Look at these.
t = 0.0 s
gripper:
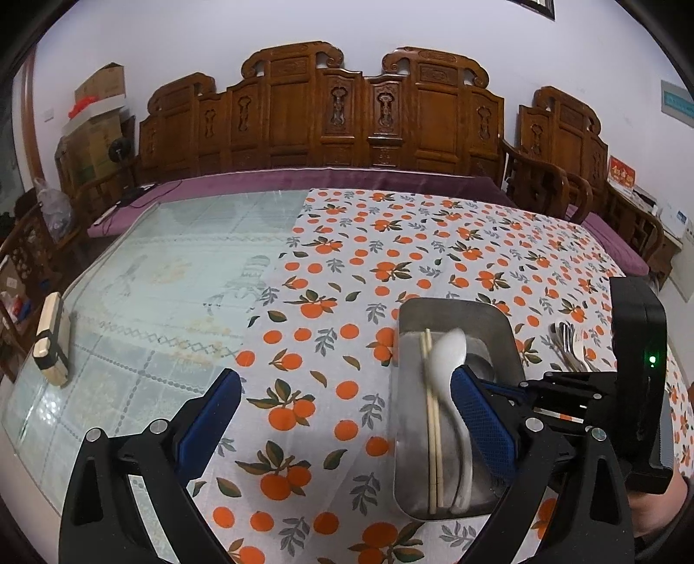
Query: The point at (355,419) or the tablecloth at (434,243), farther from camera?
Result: That's the tablecloth at (434,243).
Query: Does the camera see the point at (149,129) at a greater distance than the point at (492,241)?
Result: yep
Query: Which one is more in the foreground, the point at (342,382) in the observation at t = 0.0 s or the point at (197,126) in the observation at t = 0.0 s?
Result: The point at (342,382) in the observation at t = 0.0 s, it seems.
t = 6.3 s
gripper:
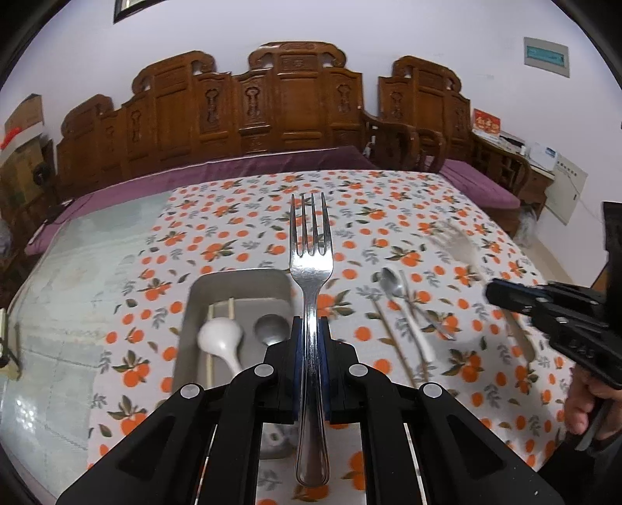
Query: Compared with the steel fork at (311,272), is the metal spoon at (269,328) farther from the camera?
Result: yep
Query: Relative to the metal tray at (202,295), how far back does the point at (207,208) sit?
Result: My estimate is 8.7 in.
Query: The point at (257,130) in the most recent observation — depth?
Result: Its depth is about 42.7 in.
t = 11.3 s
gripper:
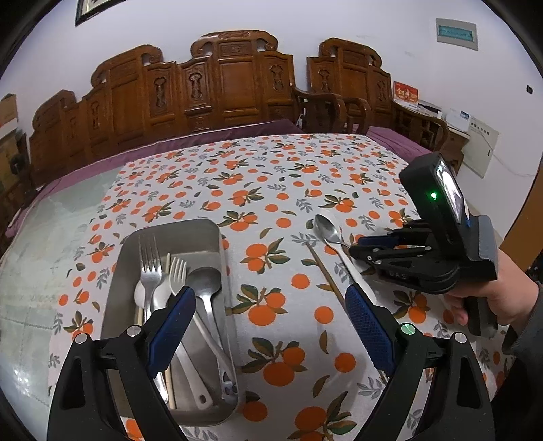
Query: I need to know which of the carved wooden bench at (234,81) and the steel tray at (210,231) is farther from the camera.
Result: The more distant is the carved wooden bench.
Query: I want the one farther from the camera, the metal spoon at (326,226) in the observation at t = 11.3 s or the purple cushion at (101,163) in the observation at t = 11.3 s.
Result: The purple cushion, by depth.
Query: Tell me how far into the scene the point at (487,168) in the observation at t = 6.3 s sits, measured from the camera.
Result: 43.1 in.
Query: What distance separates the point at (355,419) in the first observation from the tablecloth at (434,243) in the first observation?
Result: My estimate is 13.1 in.
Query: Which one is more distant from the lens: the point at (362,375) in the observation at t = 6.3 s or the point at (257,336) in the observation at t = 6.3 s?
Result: The point at (257,336) in the observation at t = 6.3 s is farther.
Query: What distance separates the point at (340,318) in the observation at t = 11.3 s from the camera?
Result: Estimated at 7.8 in.
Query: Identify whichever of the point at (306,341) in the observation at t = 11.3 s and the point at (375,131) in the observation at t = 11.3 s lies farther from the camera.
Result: Looks like the point at (375,131) in the observation at t = 11.3 s.
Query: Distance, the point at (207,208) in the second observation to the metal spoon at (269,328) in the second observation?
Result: They're about 13.9 in apart.
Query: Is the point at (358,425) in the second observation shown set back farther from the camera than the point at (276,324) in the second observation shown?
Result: nope
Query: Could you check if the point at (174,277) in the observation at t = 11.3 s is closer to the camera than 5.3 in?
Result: nope
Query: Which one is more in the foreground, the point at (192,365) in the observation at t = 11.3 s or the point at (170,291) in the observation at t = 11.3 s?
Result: The point at (192,365) in the observation at t = 11.3 s, it seems.
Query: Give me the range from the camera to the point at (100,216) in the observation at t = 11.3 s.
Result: Estimated at 13.0 in.
